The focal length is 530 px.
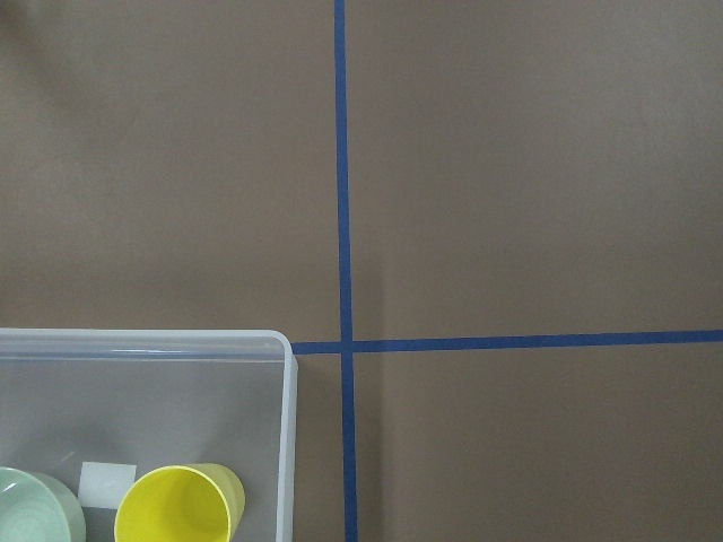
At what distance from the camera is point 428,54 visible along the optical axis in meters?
0.50

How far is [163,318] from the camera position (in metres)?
0.45

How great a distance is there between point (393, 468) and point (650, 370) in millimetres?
229

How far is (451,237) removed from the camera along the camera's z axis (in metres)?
0.47

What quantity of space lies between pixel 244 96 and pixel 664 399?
17.99 inches

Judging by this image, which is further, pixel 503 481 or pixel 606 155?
pixel 606 155

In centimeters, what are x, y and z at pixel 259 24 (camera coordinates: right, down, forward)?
(-10.0, -24.4, 51.2)

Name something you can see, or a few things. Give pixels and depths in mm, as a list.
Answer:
- cup (174, 512): 412 mm

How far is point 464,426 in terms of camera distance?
43.3cm

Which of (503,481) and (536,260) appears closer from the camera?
(503,481)

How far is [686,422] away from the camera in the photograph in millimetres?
431

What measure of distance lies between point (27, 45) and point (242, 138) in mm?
238

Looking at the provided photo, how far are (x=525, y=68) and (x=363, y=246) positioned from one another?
0.23 metres

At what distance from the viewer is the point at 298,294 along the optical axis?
0.46m

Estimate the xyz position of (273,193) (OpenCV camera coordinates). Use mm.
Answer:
(-80, -73, 476)

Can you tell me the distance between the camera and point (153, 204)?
0.47 m

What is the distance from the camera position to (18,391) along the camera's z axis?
0.44 metres

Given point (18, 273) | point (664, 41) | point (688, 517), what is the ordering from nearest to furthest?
point (688, 517) → point (18, 273) → point (664, 41)
